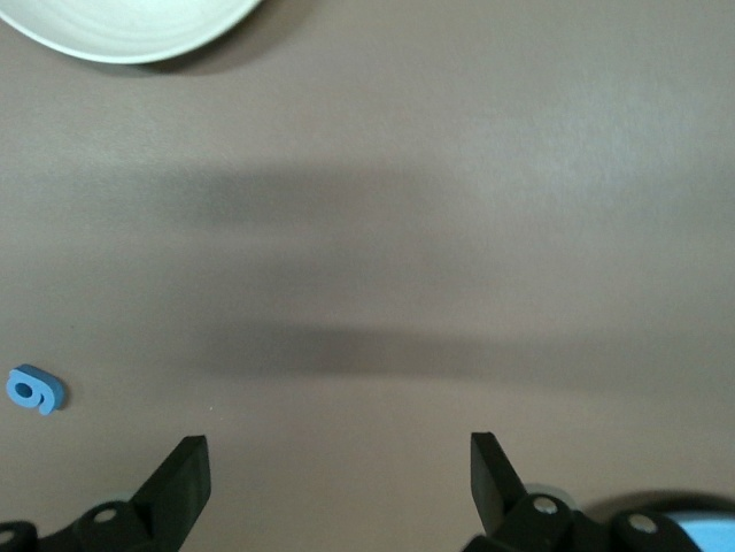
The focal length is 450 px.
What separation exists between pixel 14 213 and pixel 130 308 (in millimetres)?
87

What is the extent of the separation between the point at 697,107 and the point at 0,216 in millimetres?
384

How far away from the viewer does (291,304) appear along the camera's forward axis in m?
0.256

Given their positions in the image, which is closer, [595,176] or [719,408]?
[595,176]

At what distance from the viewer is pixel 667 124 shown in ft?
0.705

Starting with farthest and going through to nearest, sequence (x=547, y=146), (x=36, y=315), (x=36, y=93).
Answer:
(x=36, y=315)
(x=36, y=93)
(x=547, y=146)

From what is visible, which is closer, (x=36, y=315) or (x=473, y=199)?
(x=473, y=199)

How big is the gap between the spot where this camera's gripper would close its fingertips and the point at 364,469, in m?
0.127

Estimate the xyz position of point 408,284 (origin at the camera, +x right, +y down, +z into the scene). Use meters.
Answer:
(0.021, 0.004, 0.246)

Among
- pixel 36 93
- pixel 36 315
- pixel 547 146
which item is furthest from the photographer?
pixel 36 315

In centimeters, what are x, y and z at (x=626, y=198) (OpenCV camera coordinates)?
(13.0, -4.0, 22.4)

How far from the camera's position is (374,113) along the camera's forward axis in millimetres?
228

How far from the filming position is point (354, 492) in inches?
11.02

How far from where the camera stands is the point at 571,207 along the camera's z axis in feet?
0.749

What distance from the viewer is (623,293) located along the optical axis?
235 mm

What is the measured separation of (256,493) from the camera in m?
0.288

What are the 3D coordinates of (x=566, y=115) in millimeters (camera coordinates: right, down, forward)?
(97, -80, 219)

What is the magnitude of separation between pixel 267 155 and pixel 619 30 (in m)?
0.183

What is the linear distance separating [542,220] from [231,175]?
0.168 m

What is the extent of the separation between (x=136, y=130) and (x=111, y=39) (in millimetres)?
44

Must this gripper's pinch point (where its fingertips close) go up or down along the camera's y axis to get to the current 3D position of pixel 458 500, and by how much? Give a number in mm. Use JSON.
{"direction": "down", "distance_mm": 78}

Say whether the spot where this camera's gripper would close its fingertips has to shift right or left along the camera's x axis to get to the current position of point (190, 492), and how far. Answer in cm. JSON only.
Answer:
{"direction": "left", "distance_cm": 4.3}

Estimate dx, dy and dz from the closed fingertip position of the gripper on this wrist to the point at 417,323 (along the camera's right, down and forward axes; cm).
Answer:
(3.7, -3.4, 8.7)

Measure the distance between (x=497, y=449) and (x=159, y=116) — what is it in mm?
232

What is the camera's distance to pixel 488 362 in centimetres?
25.2

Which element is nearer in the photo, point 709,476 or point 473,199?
point 473,199

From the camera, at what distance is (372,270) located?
0.809ft
